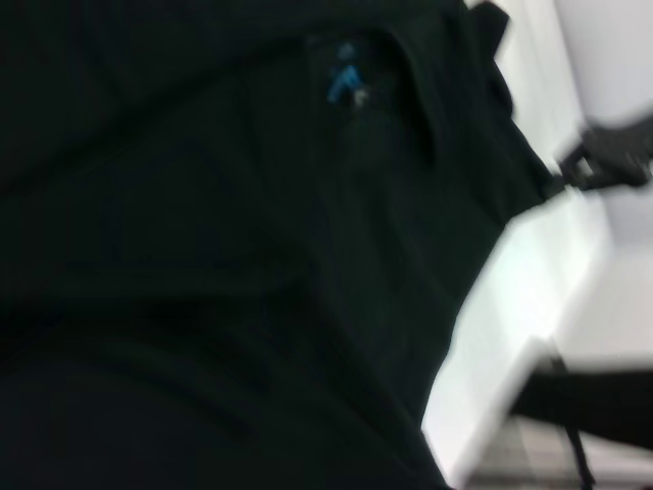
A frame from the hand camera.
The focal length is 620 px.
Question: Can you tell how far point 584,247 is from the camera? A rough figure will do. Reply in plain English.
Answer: It's about 0.68 meters away.

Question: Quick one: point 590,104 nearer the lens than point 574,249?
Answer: No.

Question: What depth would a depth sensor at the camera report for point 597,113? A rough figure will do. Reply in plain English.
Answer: Depth: 0.79 meters.

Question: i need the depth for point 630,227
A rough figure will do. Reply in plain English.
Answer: 0.81 meters, roughly.

